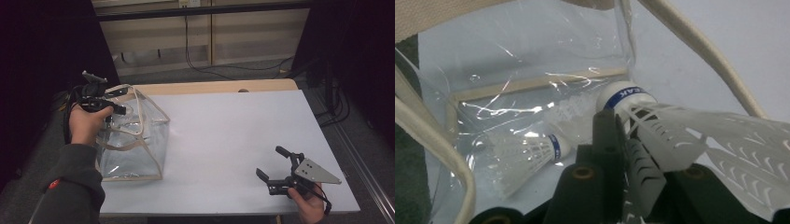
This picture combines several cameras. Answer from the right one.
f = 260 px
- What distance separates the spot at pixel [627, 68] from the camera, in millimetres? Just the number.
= 329
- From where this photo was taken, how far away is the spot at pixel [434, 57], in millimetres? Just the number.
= 286
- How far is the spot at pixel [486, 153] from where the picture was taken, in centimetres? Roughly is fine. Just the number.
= 27
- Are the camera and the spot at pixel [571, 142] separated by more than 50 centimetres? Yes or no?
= No.
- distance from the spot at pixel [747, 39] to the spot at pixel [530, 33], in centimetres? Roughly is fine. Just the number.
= 32
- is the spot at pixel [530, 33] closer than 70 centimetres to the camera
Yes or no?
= Yes.
